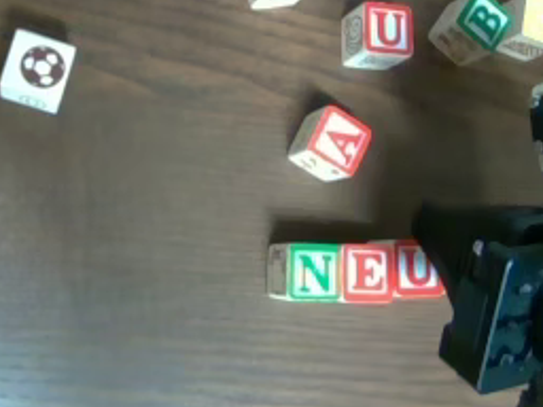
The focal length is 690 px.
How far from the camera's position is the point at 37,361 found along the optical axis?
1.119ft

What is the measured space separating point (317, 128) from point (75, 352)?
0.172m

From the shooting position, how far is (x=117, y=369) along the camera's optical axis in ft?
1.165

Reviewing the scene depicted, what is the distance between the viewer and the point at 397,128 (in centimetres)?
42.6

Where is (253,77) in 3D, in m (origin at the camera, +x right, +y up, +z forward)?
(-0.011, 0.073, 0.396)

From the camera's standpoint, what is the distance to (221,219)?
1.253 ft

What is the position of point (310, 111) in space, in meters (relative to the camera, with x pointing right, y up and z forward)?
(0.022, 0.054, 0.407)

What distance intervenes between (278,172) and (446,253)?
0.100 metres

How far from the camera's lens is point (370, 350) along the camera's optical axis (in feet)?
1.334

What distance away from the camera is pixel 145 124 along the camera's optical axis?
371mm

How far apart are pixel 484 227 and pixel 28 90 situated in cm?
22.3

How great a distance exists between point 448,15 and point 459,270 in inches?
6.52

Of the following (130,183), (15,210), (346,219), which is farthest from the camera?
(346,219)

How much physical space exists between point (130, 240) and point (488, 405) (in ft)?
0.771

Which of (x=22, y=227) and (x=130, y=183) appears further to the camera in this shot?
(x=130, y=183)

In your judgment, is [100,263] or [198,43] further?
[198,43]

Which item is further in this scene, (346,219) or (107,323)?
(346,219)

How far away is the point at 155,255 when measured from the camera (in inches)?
14.46

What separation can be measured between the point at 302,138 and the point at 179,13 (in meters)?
0.099

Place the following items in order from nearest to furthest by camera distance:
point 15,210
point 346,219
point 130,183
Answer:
point 15,210, point 130,183, point 346,219

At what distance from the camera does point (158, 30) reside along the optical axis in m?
0.378

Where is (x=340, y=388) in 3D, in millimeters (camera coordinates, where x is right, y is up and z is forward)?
(37, -103, 399)

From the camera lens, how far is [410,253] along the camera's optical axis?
1.269 ft
